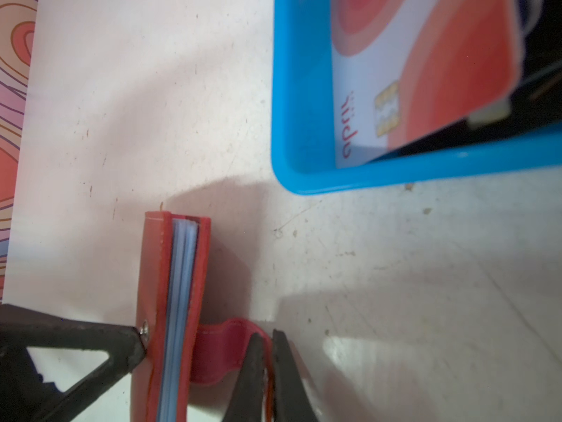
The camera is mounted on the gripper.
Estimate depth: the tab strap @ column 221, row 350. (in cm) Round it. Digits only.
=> 10
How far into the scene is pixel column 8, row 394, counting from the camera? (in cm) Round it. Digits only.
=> 10
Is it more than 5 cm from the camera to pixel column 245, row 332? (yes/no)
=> Yes.
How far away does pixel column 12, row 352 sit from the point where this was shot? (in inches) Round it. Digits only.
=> 4
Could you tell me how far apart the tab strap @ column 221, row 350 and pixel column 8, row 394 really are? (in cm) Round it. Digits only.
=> 10
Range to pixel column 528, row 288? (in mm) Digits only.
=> 69
